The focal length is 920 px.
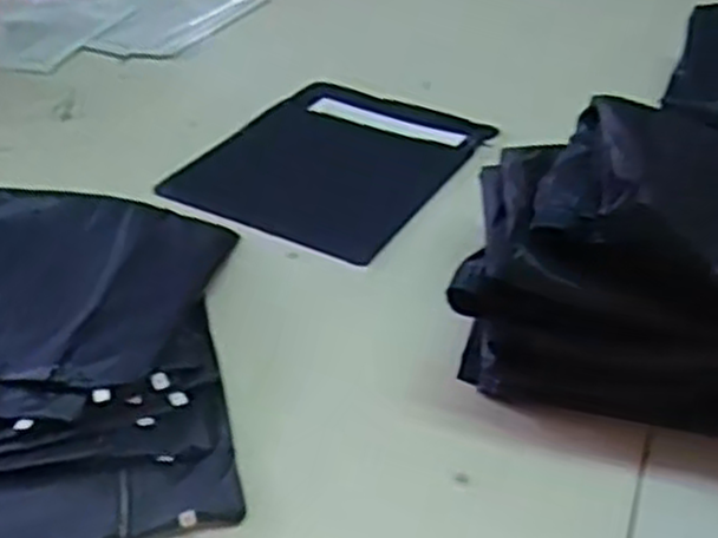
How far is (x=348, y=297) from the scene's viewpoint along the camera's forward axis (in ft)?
2.788

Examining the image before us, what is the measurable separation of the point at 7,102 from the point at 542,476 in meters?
0.847

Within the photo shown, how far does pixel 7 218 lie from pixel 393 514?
513mm

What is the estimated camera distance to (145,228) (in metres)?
0.907

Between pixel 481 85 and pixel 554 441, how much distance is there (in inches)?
27.08

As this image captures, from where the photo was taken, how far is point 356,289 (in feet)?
2.821

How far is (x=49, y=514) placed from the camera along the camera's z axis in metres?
0.650

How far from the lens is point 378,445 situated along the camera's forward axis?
0.710 metres

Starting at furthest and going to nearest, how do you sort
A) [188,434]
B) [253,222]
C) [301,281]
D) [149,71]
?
[149,71] → [253,222] → [301,281] → [188,434]

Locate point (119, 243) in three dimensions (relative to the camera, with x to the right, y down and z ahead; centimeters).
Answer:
(-22.9, -2.4, 87.9)

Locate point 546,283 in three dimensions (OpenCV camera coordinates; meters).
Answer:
(0.138, 0.011, 0.689)

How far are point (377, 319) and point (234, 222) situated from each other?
8.83 inches

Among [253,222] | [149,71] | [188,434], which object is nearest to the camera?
[188,434]

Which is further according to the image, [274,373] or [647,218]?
[274,373]

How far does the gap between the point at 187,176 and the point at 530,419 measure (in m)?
0.505

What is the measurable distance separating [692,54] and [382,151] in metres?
0.419

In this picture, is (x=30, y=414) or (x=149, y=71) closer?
(x=30, y=414)

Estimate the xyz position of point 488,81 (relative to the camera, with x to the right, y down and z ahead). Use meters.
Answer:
(0.179, -0.259, 1.291)

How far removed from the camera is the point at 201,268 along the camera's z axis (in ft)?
2.868

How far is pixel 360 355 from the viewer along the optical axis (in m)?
0.782

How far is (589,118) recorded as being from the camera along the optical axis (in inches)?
33.75

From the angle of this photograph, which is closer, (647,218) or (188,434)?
(647,218)

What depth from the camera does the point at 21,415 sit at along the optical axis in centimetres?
71.3
